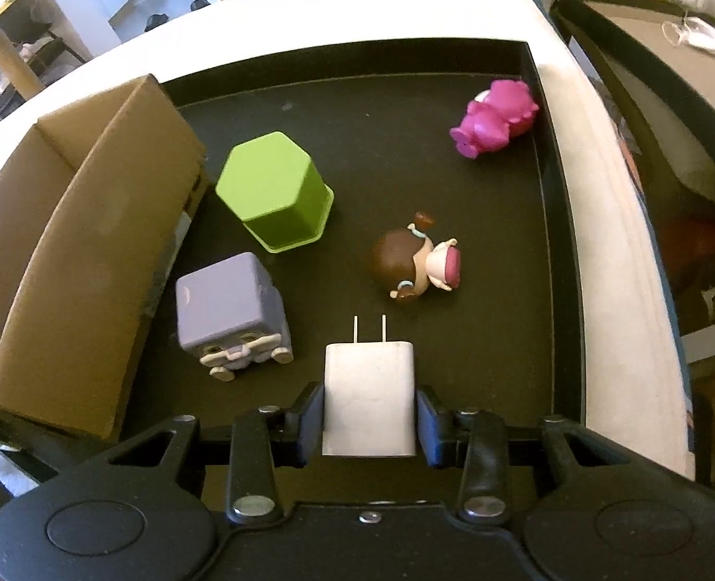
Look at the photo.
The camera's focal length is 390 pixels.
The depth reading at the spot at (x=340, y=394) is 0.139 m.
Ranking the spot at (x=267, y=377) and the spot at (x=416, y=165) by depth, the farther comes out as the spot at (x=416, y=165).
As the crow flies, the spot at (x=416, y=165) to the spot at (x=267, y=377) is 0.156 m.
